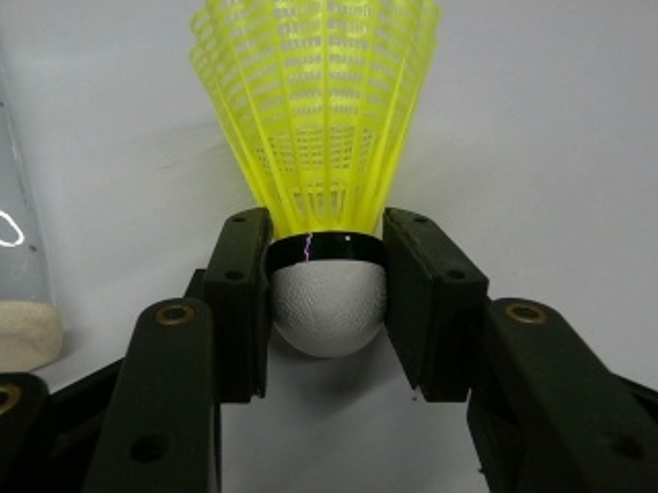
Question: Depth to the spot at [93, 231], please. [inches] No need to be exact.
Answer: 5 in

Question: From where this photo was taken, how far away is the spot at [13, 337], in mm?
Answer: 95 mm

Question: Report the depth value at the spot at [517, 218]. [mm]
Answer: 132 mm

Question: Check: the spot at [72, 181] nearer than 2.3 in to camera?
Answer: Nope

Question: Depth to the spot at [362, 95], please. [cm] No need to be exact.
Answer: 9 cm

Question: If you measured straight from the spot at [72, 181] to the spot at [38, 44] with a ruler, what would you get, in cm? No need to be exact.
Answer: 7 cm

